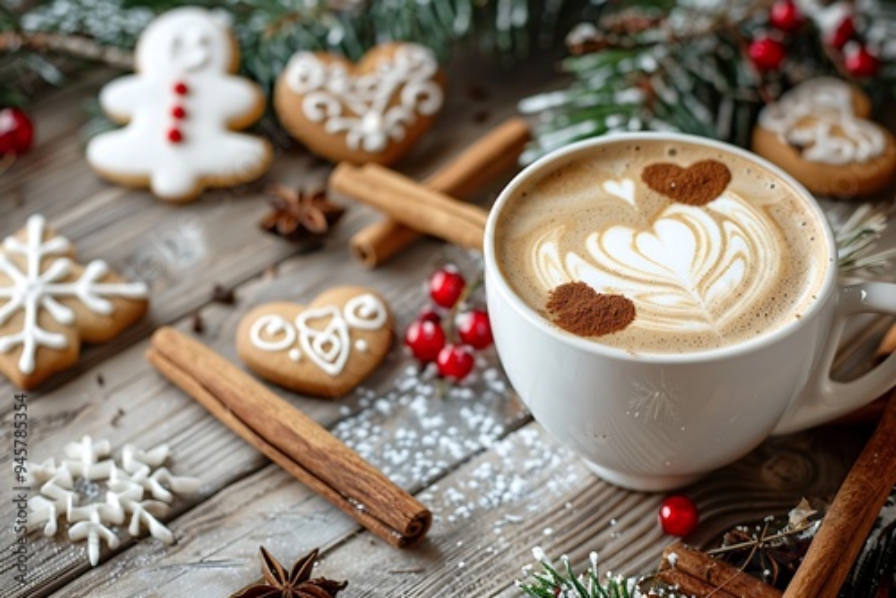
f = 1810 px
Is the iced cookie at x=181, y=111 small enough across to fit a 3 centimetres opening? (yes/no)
no
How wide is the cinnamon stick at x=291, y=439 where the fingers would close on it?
1.7 centimetres
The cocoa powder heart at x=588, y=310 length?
2.4 centimetres
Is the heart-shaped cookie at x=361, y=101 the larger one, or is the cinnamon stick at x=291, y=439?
the cinnamon stick
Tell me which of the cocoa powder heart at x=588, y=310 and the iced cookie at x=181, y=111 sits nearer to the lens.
the cocoa powder heart
